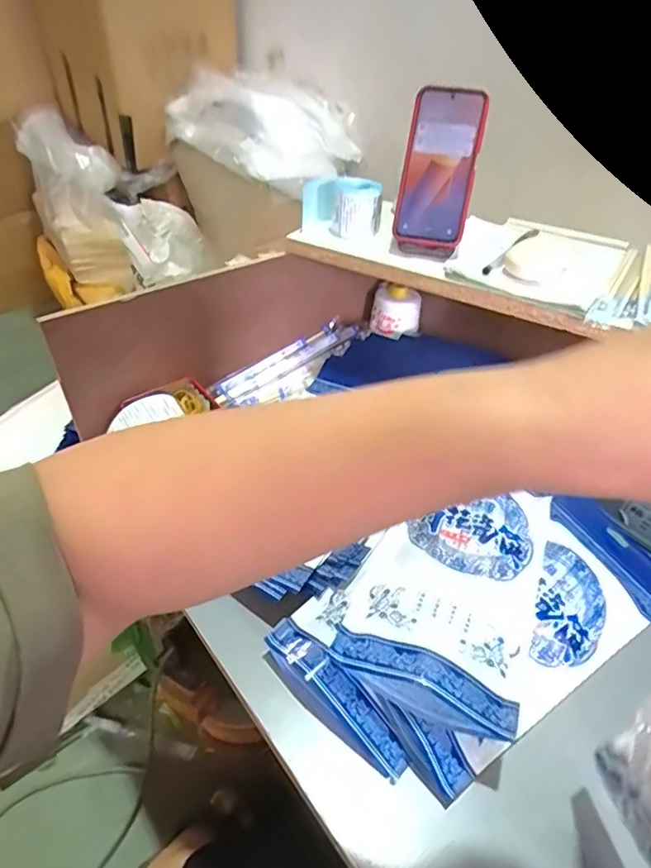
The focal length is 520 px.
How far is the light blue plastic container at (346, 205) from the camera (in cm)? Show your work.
Opposite edges: (302, 208), (381, 208)
Physical span parallel to the image plane: about 9.8 cm
Span in pixels = 381 - 302 = 79 px
Distance = focal length * physical span / span in pixels = 520 * 9.8 / 79 = 64.5 cm
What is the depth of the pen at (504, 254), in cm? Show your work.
Opposite edges: (482, 274), (537, 228)
Physical span parallel to the image plane: about 8.3 cm
Span in pixels = sqrt((537 - 482)^2 + (274 - 228)^2) = 72 px
Distance = focal length * physical span / span in pixels = 520 * 8.3 / 72 = 59.9 cm
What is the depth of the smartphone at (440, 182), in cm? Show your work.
Opposite edges: (455, 87), (423, 253)
Physical span parallel to the image plane: about 18.9 cm
Span in pixels = sqrt((455 - 423)^2 + (253 - 87)^2) = 169 px
Distance = focal length * physical span / span in pixels = 520 * 18.9 / 169 = 58.2 cm
